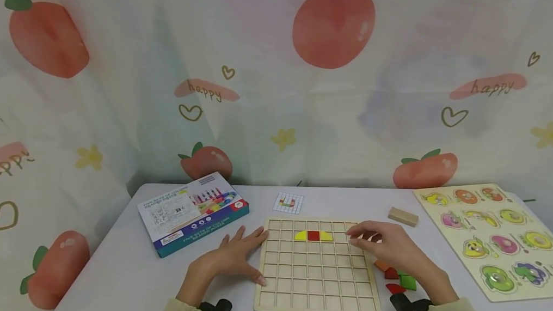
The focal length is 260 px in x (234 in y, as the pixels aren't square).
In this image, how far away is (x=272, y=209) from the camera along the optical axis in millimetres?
654

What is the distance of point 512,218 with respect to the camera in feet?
1.99

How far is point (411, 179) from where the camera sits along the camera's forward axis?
2.317ft

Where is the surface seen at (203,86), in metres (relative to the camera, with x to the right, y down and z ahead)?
(-0.158, -0.165, 0.569)

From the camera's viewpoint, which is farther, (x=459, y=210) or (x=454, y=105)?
(x=459, y=210)

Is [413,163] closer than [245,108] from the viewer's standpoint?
No

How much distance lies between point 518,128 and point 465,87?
0.19m

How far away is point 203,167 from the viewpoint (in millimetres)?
737

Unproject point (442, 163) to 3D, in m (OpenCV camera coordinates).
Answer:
(0.419, 0.024, 0.670)

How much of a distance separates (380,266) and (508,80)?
1.576 feet

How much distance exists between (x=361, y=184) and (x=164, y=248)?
528 millimetres

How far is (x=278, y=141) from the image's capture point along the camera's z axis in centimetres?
61.9

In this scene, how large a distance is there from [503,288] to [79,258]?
0.83m

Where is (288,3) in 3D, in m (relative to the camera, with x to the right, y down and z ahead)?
(0.019, -0.281, 0.445)

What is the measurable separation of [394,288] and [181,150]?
59.2cm

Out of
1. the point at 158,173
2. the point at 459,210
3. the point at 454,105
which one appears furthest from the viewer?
the point at 158,173

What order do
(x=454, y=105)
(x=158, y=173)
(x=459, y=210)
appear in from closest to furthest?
(x=454, y=105) → (x=459, y=210) → (x=158, y=173)

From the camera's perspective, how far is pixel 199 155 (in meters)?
0.71

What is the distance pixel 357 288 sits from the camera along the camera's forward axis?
1.596 feet

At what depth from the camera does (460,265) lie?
0.52 m

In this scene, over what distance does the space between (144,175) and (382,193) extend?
26.31 inches

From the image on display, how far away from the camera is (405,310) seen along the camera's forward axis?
410 millimetres

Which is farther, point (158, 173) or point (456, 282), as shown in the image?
point (158, 173)
